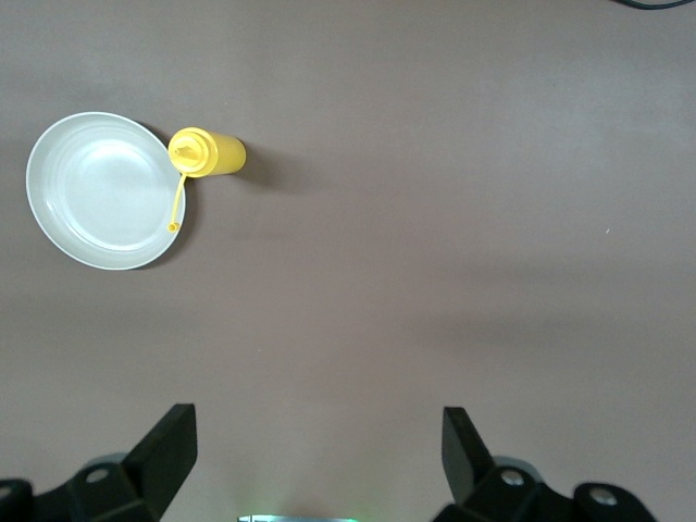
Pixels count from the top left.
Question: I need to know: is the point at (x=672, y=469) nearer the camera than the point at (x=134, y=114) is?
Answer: No

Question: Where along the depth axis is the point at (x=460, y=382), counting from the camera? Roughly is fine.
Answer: The point at (x=460, y=382) sits about 24 inches away.

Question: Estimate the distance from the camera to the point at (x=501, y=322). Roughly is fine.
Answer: 23 inches or so.

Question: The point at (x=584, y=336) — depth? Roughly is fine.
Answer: Maybe 24 inches.

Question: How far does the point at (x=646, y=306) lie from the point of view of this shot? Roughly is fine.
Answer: 23 inches, roughly.

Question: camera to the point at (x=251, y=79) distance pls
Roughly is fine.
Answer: The depth is 20 inches.

